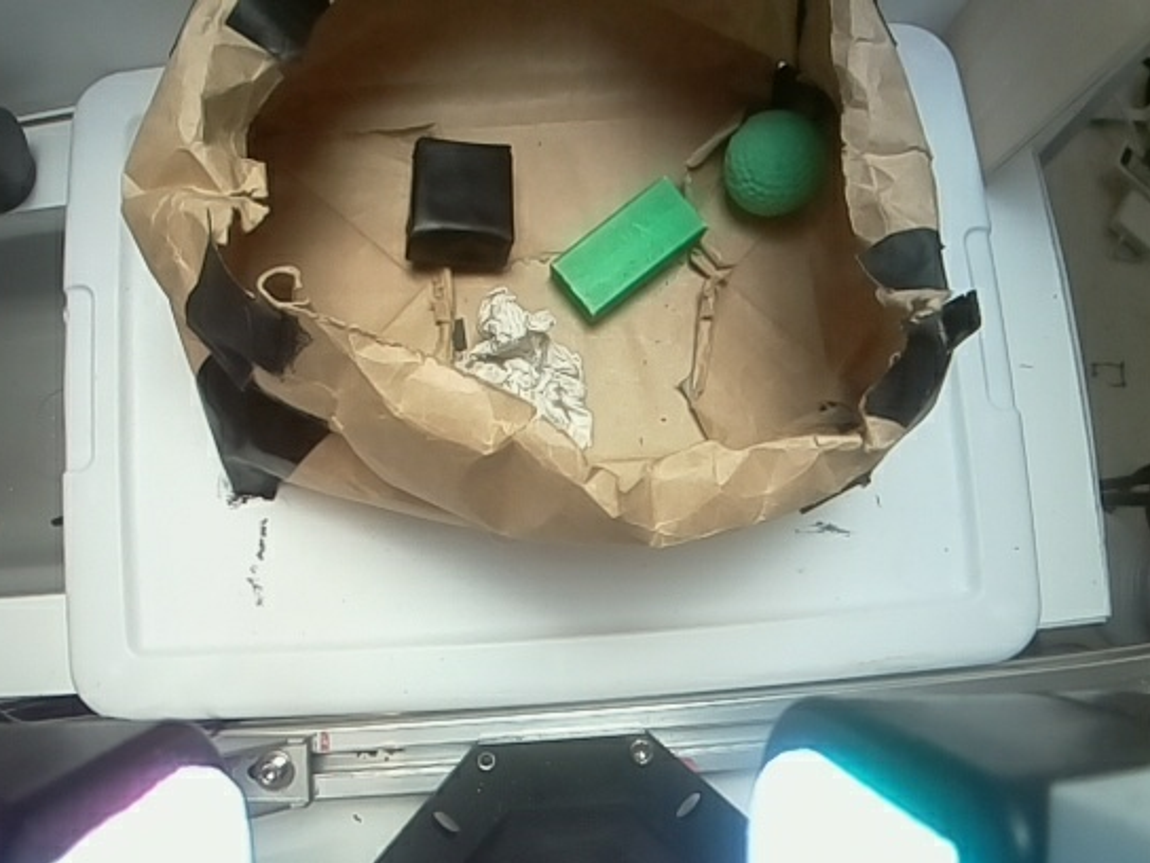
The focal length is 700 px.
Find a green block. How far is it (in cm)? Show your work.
Location: (626, 250)
Edges: (570, 295), (690, 201)
Apparent size = sqrt((690 - 570)**2 + (295 - 201)**2) = 152 px
Real size ~ 6.5 cm
Depth = focal length * real size / apparent size = 700 * 6.5 / 152 = 29.9 cm
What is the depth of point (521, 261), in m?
0.30
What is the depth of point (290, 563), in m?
0.29
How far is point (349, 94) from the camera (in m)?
0.30
